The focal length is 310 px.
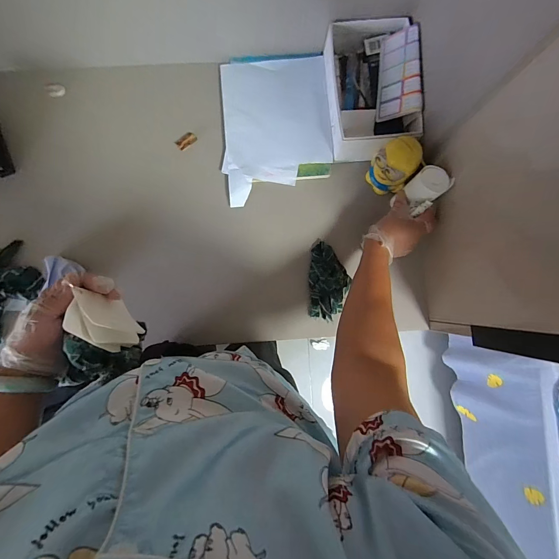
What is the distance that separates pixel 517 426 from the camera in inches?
39.87

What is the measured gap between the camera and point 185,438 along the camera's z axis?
238mm

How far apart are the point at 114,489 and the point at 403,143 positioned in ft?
1.885

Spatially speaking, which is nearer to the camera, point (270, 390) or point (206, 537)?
point (206, 537)

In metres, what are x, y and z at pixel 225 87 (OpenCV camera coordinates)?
(-0.108, -0.381, 0.616)

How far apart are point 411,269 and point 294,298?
0.250 m

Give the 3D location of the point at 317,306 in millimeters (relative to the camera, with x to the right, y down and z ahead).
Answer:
(74, 52, 600)

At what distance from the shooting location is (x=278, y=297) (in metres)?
0.623

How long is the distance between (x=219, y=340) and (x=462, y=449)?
4.099 ft

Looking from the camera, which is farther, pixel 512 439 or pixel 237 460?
pixel 512 439

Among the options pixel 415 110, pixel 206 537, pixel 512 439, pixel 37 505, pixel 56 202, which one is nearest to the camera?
pixel 206 537

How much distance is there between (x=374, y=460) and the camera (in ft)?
0.802

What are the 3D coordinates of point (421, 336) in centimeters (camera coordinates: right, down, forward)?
(67.3, 27.0, 147.0)

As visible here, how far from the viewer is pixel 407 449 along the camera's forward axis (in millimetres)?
250

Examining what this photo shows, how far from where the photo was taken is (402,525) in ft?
0.576

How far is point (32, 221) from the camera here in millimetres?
606

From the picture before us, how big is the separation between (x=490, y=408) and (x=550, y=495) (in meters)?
0.273

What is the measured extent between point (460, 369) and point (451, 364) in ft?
0.167

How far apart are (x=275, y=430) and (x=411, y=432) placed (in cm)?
11.6

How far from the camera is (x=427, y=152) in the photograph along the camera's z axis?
557 millimetres

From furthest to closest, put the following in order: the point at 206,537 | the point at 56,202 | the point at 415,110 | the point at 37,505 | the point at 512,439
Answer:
the point at 512,439 > the point at 56,202 > the point at 415,110 > the point at 37,505 > the point at 206,537

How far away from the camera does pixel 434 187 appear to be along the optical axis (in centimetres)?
50.1
